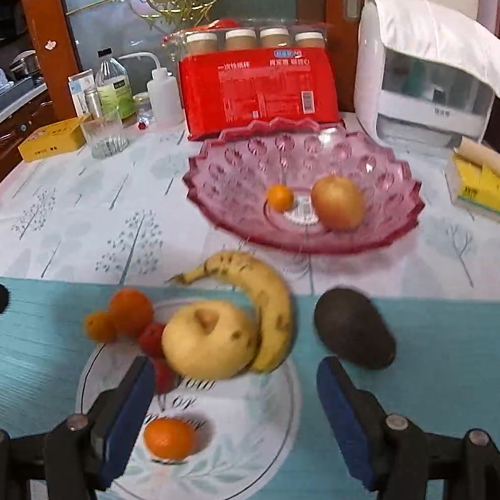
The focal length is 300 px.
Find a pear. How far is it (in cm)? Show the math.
Pixel: (207, 340)
Opposite edges: (161, 340), (259, 340)
Span in the image = 259 − 161 = 98 px
Real span ≈ 7.6 cm
Depth = focal length × real span ÷ span in the image = 300 × 7.6 ÷ 98 = 23.3 cm
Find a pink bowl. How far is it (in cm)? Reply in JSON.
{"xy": [215, 188], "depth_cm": 35.3}
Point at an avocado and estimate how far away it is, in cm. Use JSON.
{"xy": [354, 335], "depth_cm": 22.4}
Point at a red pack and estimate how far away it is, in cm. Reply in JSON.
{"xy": [260, 88], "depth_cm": 44.8}
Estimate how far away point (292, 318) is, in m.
0.287
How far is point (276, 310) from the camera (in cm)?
26.0
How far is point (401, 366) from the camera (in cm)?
24.6
